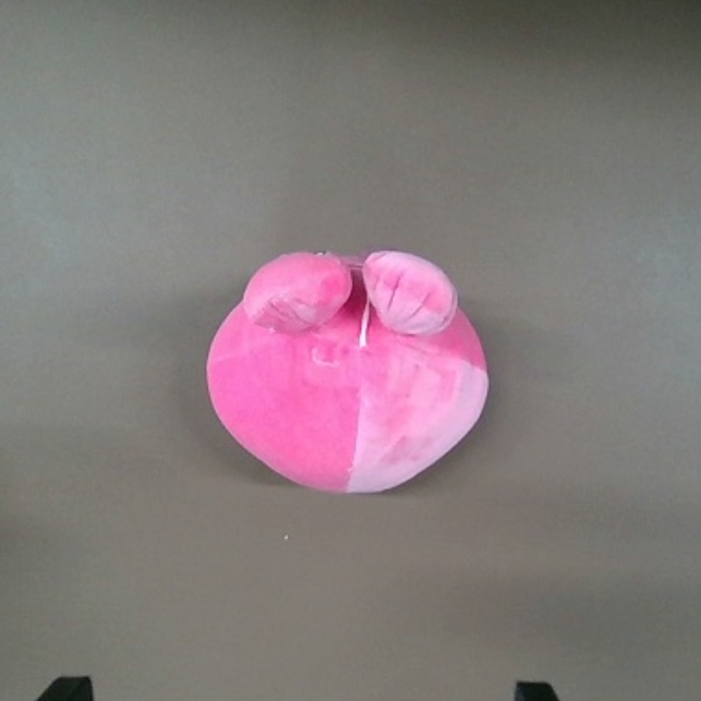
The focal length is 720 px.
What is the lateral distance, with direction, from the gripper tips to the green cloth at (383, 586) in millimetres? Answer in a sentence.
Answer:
This photo doesn't show any green cloth.
Relative move from jaws to the toy at (351, 382) in millimetres? Answer in a sentence.
Answer:
The toy at (351, 382) is 9 mm right, 63 mm up and 256 mm forward.
